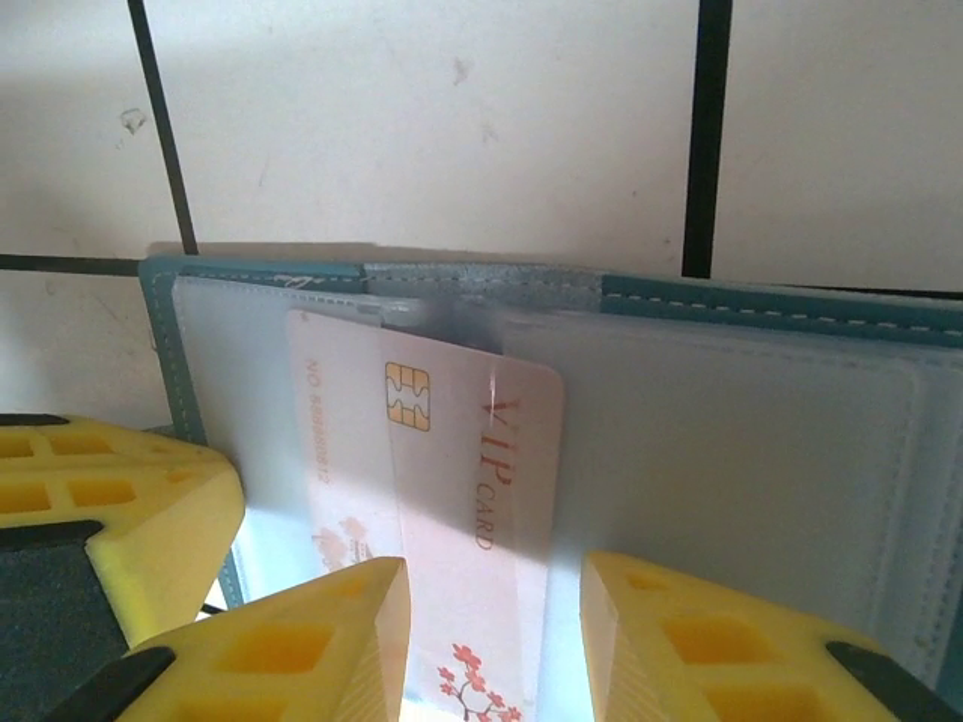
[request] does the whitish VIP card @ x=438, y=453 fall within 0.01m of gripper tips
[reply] Nope.
